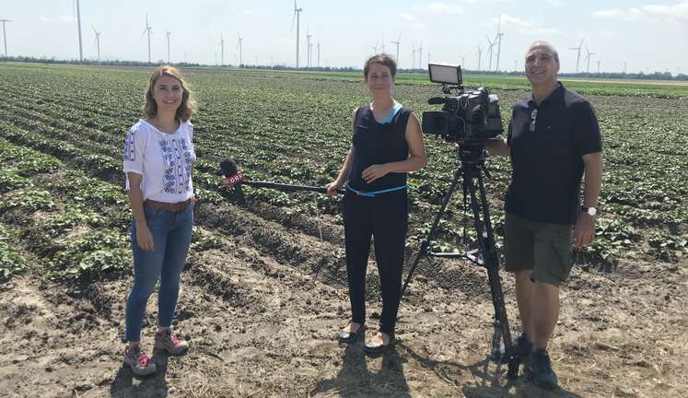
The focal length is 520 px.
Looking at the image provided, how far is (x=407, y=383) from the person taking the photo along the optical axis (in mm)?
4176

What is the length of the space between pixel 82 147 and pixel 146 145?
12.1 metres

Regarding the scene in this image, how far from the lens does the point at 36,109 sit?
2316 centimetres

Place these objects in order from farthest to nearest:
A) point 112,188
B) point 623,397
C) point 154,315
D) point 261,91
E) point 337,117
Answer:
point 261,91, point 337,117, point 112,188, point 154,315, point 623,397

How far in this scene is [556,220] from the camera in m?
3.87

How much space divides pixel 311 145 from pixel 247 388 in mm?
12151

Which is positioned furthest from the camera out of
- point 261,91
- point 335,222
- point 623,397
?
point 261,91

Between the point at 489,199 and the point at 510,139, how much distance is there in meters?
6.13

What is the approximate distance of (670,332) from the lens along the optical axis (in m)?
5.02

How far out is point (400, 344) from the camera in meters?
4.78

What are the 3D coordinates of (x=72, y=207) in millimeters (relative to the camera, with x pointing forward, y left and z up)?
(8305, 4308, -139)

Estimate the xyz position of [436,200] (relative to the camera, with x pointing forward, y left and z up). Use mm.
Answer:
(9664, -1699, -25)

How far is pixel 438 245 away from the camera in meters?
6.93

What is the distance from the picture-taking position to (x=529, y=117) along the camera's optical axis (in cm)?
393

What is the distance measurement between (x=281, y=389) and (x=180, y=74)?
2.56 metres

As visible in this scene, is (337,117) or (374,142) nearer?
(374,142)

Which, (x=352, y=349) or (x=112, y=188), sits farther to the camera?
(x=112, y=188)

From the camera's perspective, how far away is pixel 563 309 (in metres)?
5.54

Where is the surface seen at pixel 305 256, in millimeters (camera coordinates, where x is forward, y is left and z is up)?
(6836, 505, -751)

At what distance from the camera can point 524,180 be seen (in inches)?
158

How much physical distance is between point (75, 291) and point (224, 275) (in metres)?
1.58

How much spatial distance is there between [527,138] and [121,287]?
4419mm

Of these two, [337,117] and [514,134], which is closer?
[514,134]
